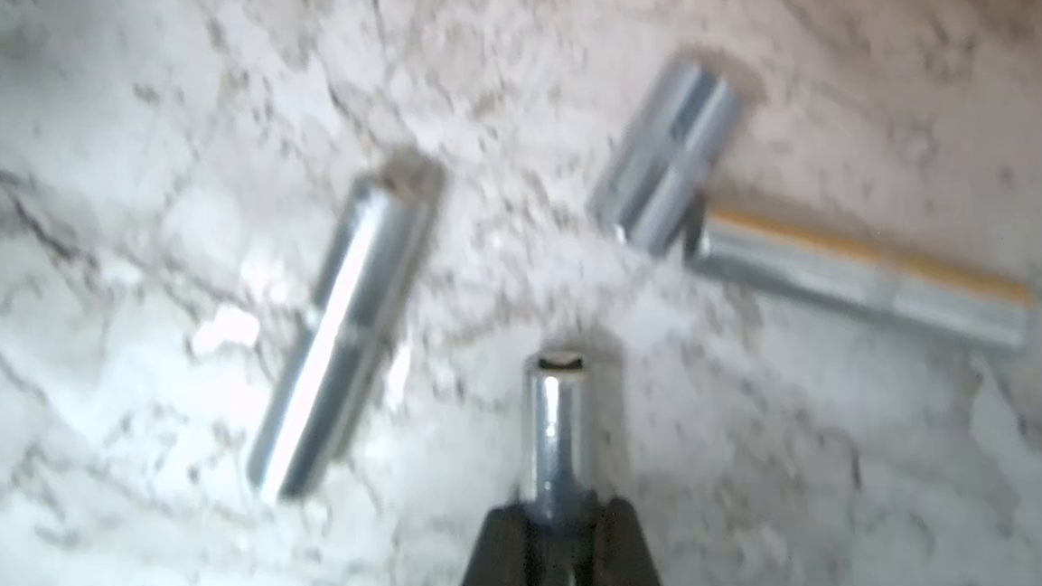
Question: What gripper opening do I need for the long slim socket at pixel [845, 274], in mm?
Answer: 10 mm

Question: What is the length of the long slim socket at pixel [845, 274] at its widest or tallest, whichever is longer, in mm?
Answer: 52 mm

